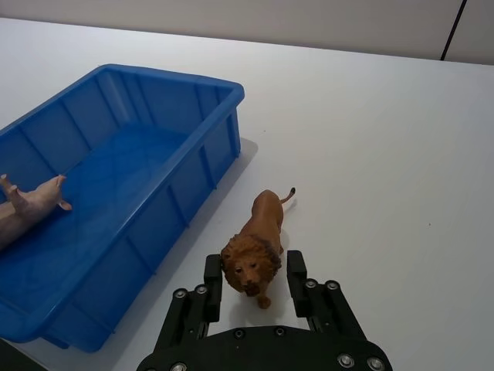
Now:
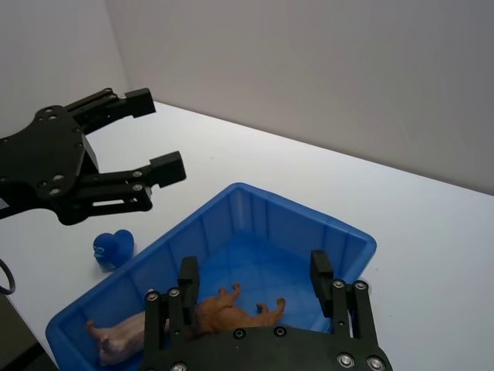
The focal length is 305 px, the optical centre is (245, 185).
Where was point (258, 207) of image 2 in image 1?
[132, 87]
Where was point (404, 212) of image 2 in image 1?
[295, 79]
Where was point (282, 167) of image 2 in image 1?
[175, 62]
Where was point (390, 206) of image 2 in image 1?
[282, 77]
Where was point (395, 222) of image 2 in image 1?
[285, 89]
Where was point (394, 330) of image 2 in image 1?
[277, 175]
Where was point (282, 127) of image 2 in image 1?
[175, 25]
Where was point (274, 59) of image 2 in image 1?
out of view
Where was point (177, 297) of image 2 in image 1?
on the gripper
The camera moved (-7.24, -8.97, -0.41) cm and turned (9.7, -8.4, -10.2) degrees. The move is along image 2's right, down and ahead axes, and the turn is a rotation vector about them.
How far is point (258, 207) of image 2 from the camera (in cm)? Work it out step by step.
Match in image 1: (132, 87)
Lens distortion: small
Without the rotation = (132, 87) rotated by (-9.7, 8.4, 10.2) degrees = (197, 131)
Disparity in y = 131 - 207 = -76 px
Pixels from centre = 131 - 185 = -54 px
Depth = (focal length · move down - pixels from centre · move ahead) / disparity = (305 · (-8.97) - (-54) · (-0.41)) / (-76) = (-2735.85 - 22.14) / (-76) = -2757.99 / (-76) = 36.3 cm
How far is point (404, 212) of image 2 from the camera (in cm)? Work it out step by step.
Match in image 1: (295, 79)
Lens distortion: small
Without the rotation = (295, 79) rotated by (-9.7, 8.4, 10.2) degrees = (353, 145)
Disparity in y = 145 - 212 = -67 px
Pixels from centre = 145 - 185 = -40 px
Depth = (focal length · move down - pixels from centre · move ahead) / disparity = (305 · (-8.97) - (-40) · (-0.41)) / (-67) = (-2735.85 - 16.4) / (-67) = -2752.25 / (-67) = 41.1 cm
